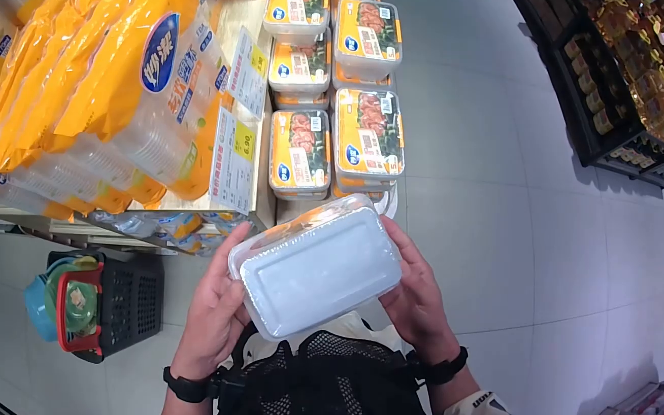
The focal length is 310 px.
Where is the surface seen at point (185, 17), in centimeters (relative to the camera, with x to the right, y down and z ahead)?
(-18.6, -25.7, 32.5)

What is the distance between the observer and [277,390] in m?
0.37

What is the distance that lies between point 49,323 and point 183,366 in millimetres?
800

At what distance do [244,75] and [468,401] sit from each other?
23.13 inches

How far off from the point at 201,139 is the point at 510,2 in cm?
307.4

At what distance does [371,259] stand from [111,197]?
1.360ft

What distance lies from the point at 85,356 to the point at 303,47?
1041 mm

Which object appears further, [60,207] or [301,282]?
[60,207]

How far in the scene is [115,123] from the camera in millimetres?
257

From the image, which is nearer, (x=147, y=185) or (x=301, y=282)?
(x=301, y=282)

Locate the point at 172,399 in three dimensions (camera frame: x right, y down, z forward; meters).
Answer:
(-0.191, 0.233, 0.291)

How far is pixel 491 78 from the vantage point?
177.6 cm

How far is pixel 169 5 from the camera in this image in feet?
0.96

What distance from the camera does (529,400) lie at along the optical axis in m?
1.52

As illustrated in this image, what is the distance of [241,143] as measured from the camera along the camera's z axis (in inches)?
18.15

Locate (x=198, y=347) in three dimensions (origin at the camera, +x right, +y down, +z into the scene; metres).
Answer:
(-0.140, 0.149, 0.286)

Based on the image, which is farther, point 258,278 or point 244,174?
point 244,174

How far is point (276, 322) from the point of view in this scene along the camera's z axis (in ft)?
0.86

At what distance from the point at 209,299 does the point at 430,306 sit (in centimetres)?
24.3

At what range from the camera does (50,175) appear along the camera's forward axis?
305 millimetres

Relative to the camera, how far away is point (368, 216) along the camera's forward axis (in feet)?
0.93
